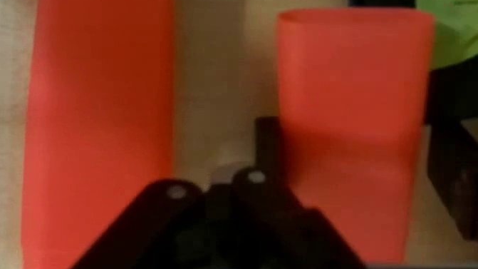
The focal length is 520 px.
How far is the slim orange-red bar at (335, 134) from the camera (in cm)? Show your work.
Physical span ≈ 3.9 cm
Endpoints: (283, 134), (419, 136)
Apparent span = √((419 - 283)² + (136 - 134)²) = 136 px
Distance from the camera = focal length · physical span / apparent span = 520 · 3.9 / 136 = 14.9 cm
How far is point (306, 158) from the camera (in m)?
0.150
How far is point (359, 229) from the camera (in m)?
0.156
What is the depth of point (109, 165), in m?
0.150
